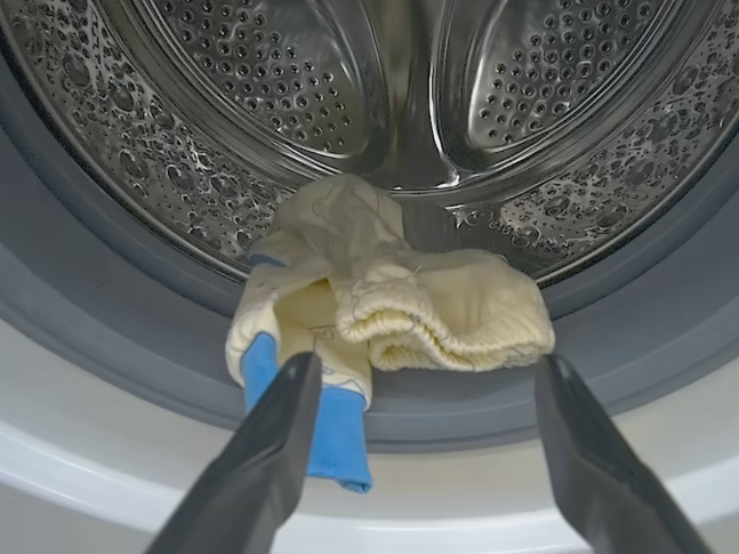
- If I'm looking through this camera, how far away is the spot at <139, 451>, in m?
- 0.271 meters
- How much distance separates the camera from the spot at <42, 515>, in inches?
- 10.8 inches
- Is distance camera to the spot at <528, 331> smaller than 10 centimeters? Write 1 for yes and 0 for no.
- 0
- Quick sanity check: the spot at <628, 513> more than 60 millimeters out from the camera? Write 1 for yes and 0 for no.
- 1
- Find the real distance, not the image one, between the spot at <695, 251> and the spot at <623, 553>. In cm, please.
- 17.5 centimeters
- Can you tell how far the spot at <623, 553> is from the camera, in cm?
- 7.3 centimeters
